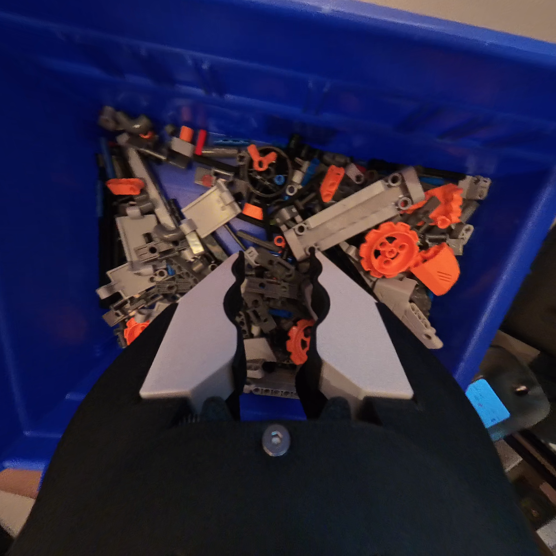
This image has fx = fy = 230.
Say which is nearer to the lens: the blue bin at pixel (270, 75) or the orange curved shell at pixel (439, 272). The blue bin.
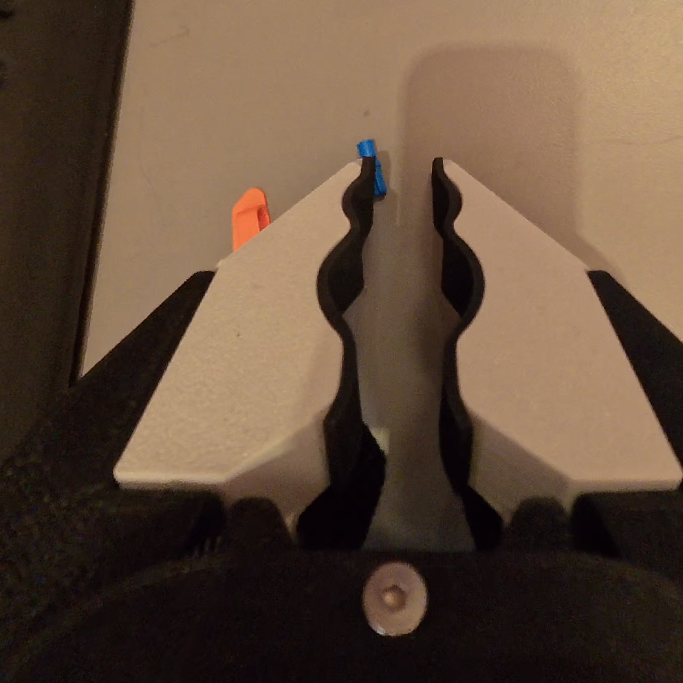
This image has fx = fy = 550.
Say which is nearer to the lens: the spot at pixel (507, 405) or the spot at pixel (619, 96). The spot at pixel (507, 405).
